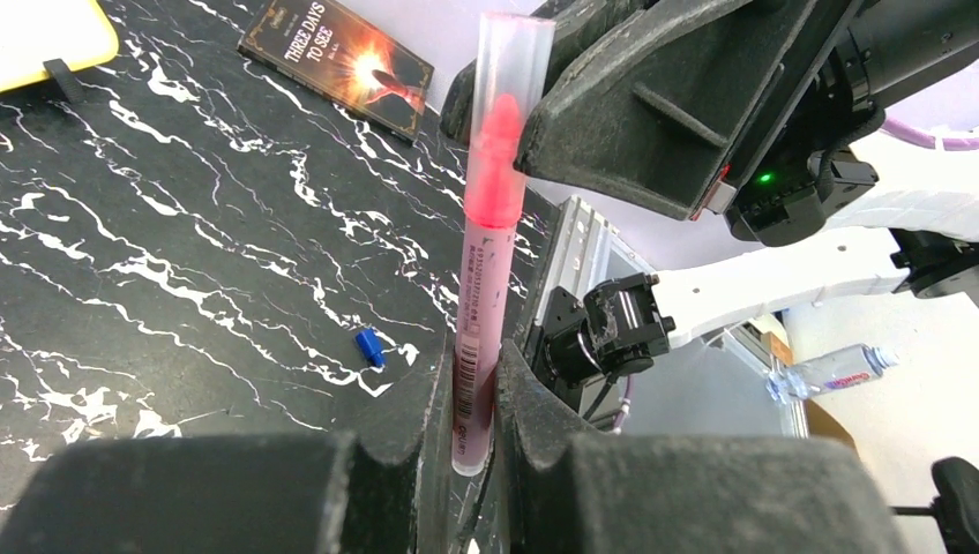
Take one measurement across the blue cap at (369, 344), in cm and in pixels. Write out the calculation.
Actual size ≈ 3.4 cm
Edges: (362, 330), (380, 365)
Size in pixels = √((380 - 362)² + (365 - 330)²) = 39 px
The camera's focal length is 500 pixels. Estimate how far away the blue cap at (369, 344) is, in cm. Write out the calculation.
Distance from the camera = focal length × actual size / size in pixels = 500 × 3.4 / 39 = 43.6 cm
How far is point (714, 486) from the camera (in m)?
0.031
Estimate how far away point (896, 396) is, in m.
2.121
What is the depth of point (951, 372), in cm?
200.5
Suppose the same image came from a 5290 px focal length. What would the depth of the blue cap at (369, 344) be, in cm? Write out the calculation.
Distance from the camera = focal length × actual size / size in pixels = 5290 × 3.4 / 39 = 461.2 cm
